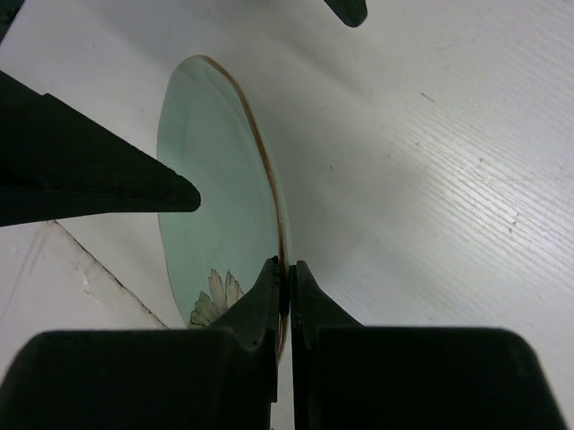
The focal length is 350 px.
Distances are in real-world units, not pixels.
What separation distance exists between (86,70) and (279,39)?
181mm

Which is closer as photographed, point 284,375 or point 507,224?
point 507,224

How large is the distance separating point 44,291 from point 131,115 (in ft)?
0.653

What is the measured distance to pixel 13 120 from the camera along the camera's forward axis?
0.296ft

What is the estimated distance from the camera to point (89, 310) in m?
0.327

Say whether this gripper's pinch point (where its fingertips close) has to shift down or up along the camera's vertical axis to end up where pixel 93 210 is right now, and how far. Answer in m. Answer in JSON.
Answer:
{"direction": "up", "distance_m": 0.025}

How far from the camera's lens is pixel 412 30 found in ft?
0.724

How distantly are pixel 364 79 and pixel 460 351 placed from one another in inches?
8.95

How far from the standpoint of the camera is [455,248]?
225mm

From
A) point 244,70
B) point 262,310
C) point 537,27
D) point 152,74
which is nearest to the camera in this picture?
point 262,310

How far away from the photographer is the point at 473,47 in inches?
8.30

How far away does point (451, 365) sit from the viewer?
0.106 feet

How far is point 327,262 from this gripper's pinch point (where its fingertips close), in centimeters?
10.7

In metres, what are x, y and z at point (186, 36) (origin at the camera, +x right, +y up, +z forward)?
(-0.082, 0.141, 0.271)

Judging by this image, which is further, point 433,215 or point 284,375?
point 284,375

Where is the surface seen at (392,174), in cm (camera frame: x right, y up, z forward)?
(6.7, 2.8, 23.3)

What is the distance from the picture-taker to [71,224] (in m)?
0.332

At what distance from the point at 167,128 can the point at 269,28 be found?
0.355 feet

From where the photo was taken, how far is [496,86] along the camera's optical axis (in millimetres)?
209

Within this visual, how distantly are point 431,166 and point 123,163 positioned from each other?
0.599 feet

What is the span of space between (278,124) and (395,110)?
0.081 metres

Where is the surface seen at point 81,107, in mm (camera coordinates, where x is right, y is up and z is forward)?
(-188, 99, 313)

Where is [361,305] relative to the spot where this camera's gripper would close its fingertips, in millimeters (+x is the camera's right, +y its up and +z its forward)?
(52, -39, 99)

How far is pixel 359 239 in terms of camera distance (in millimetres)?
244

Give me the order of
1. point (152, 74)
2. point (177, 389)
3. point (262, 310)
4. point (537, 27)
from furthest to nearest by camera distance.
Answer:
1. point (152, 74)
2. point (537, 27)
3. point (262, 310)
4. point (177, 389)

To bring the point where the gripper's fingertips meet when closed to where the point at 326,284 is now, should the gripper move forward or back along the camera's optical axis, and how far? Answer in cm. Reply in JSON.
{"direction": "forward", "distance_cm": 10.5}

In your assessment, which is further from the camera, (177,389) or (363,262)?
(363,262)
